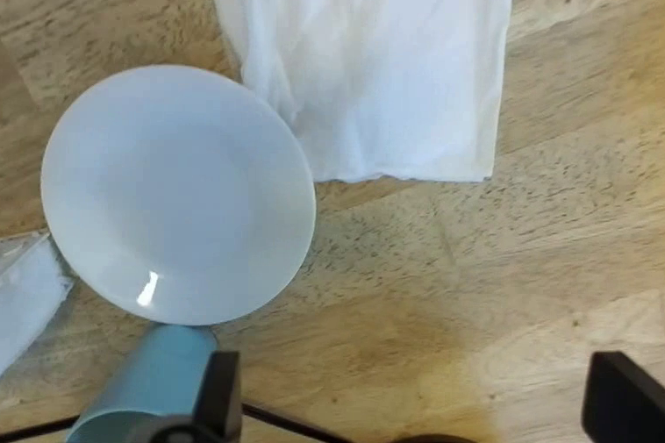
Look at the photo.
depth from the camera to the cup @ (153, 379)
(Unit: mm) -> It's 359 millimetres away.
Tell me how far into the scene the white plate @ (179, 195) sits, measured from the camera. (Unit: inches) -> 15.8 inches, roughly.
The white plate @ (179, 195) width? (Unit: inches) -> About 6.6 inches.
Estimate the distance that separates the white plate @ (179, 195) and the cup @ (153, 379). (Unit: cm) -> About 11.8 centimetres, straight-line.
